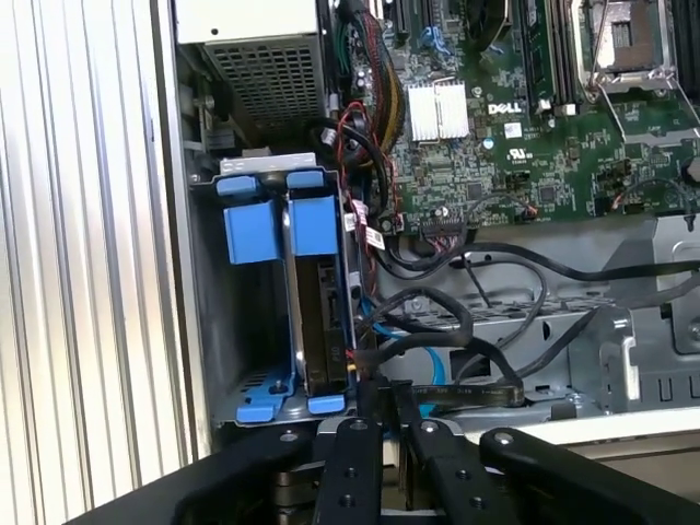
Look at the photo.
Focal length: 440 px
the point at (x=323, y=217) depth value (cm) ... 20.2
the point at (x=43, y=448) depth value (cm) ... 33.3
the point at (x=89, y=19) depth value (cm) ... 34.6
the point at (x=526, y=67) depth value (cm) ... 34.2
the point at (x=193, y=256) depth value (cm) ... 19.1
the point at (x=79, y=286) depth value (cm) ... 34.0
